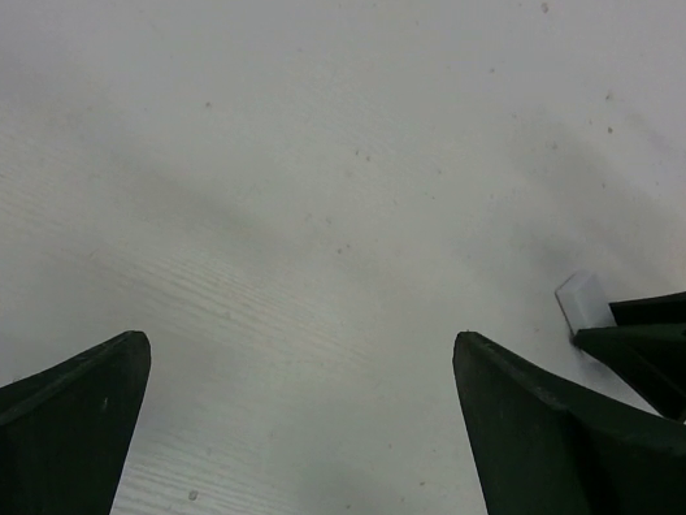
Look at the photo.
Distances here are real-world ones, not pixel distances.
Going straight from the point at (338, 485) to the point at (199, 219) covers 0.155 metres.
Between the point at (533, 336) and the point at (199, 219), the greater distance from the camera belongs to the point at (533, 336).
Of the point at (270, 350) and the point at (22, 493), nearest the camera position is the point at (22, 493).
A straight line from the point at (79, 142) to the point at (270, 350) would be 0.129 metres long.
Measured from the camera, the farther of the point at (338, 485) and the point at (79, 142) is the point at (338, 485).
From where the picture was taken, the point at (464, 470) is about 0.305 metres away.
